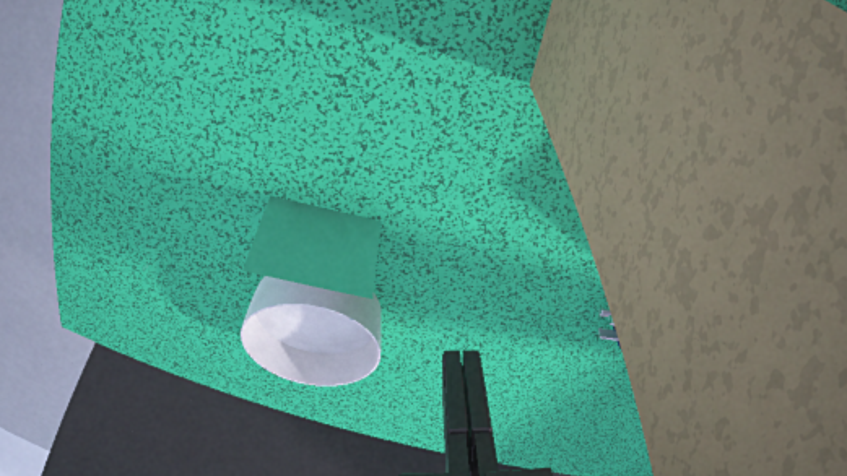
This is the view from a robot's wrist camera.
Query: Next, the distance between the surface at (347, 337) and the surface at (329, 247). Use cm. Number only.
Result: 9.5
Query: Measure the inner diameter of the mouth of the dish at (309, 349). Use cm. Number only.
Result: 7.7
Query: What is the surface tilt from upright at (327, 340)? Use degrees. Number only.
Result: 90
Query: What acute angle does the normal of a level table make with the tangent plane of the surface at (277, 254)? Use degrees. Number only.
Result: 0
